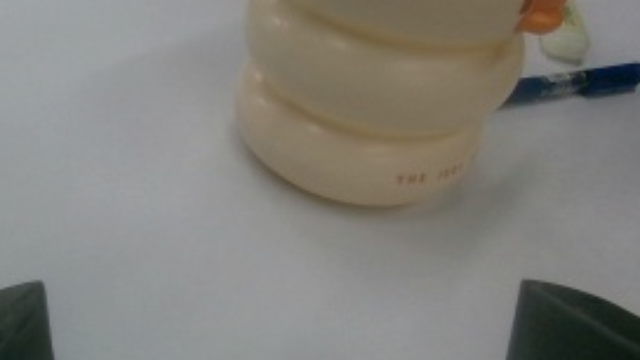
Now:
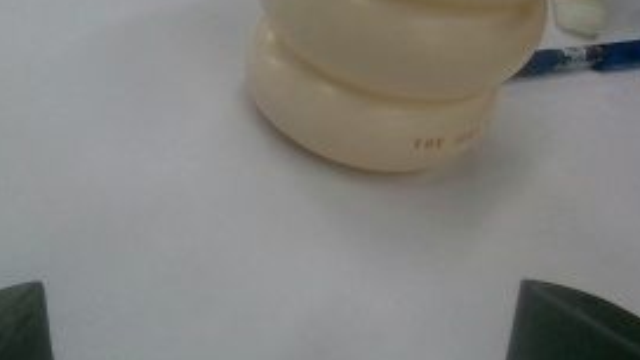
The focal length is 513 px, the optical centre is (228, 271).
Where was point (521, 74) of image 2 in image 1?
[506, 103]
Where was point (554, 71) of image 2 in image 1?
[541, 97]
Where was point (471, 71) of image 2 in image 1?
[450, 110]
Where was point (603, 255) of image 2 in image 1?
[591, 282]
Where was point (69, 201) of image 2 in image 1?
[63, 243]
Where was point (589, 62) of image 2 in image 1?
[574, 88]
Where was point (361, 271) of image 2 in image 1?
[349, 306]
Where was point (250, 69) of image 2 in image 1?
[239, 109]
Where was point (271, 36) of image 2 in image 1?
[257, 78]
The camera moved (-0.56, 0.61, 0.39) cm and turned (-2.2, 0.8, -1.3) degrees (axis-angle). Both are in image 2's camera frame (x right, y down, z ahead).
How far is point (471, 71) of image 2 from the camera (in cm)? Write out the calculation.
Same point in image 1: (450, 110)
Lens distortion: small
Without the rotation = (450, 110) rotated by (2.2, -0.8, 1.3) degrees = (448, 94)
Shift in x = 448 - 471 = -23 px
Pixels from centre = 448 - 228 = 220 px
Depth = (focal length * move right - pixels from centre * move ahead) / shift = (513 * (-0.56) - 220 * 0.39) / (-23) = (-287.28 - 85.8) / (-23) = -373.08 / (-23) = 16.2 cm
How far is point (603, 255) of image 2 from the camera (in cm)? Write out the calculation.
Same point in image 1: (591, 282)
Lens distortion: small
Without the rotation = (591, 282) rotated by (2.2, -0.8, 1.3) degrees = (580, 270)
Shift in x = 580 - 603 = -23 px
Pixels from centre = 580 - 228 = 352 px
Depth = (focal length * move right - pixels from centre * move ahead) / shift = (513 * (-0.56) - 352 * 0.39) / (-23) = (-287.28 - 137.28) / (-23) = -424.56 / (-23) = 18.5 cm
